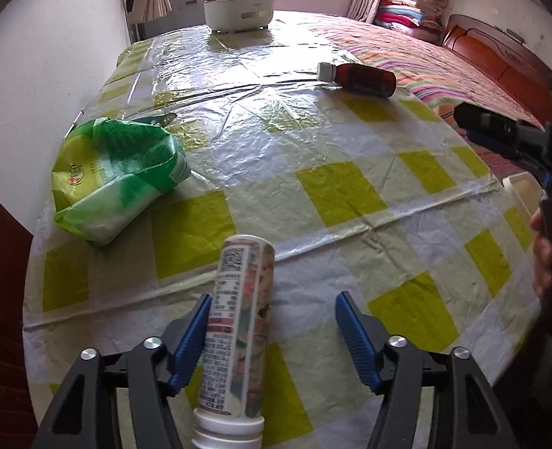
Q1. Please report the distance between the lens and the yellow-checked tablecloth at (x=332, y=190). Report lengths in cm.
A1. Its depth is about 17.3 centimetres.

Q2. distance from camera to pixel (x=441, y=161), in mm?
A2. 211 millimetres, roughly.

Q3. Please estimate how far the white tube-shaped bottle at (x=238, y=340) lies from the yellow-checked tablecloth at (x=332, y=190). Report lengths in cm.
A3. approx 12.6 centimetres

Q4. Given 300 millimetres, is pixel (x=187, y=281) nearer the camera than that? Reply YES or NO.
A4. YES

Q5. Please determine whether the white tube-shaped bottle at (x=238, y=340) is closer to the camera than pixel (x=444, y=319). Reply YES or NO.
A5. YES

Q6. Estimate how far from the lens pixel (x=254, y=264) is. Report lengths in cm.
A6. Its depth is about 10.7 centimetres.

